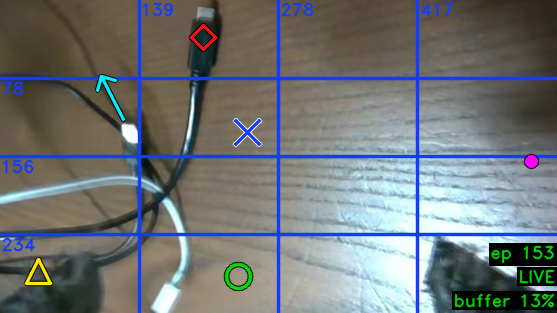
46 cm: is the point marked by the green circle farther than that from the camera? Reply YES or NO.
NO.
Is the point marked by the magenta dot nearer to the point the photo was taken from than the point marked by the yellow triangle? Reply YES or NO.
YES.
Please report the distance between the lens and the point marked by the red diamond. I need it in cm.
16.4 cm.
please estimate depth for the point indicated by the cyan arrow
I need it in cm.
21.4 cm.
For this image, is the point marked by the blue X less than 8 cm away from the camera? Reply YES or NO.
NO.
